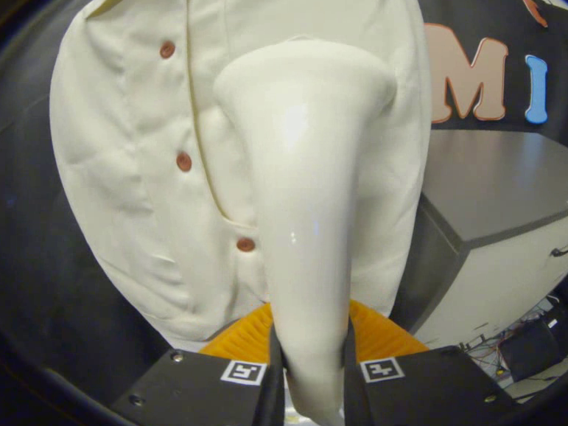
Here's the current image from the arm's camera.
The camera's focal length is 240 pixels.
(1) Check which of the surface at column 451, row 348 and the grey cabinet at column 503, row 186 is farther from the camera.
Solution: The grey cabinet at column 503, row 186.
(2) Of the cream short-sleeved shirt at column 135, row 149 and the surface at column 432, row 63, which one is farther from the camera?
Solution: The surface at column 432, row 63.
(3) Of the surface at column 216, row 219 and the surface at column 408, row 121, which one is farther from the camera?
Solution: The surface at column 216, row 219.
(4) how much behind the surface at column 181, row 217 is the surface at column 160, row 281
Solution: Approx. 0.049 m.
(5) What distance separates the surface at column 516, row 163 from the camera?
Solution: Approx. 0.222 m.
(6) How far does the cream short-sleeved shirt at column 135, row 149 sit from the grey cabinet at column 503, row 186?
Solution: Approx. 0.369 m.
